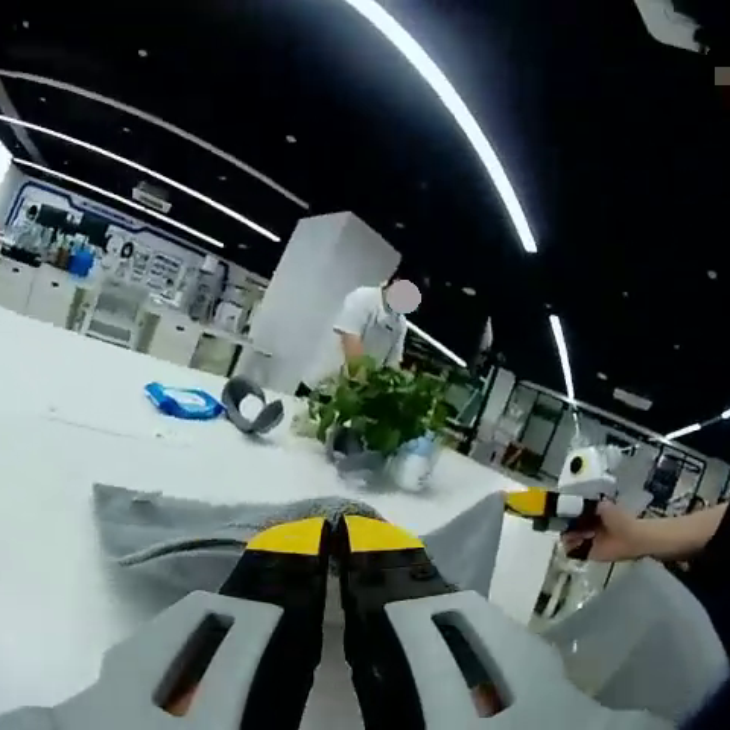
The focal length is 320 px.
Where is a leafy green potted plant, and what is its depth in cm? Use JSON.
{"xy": [373, 409], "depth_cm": 78.4}
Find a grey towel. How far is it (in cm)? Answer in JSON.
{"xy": [139, 528], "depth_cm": 24.8}
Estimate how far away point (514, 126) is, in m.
1.495
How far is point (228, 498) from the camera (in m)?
0.412
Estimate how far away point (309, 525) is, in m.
0.100
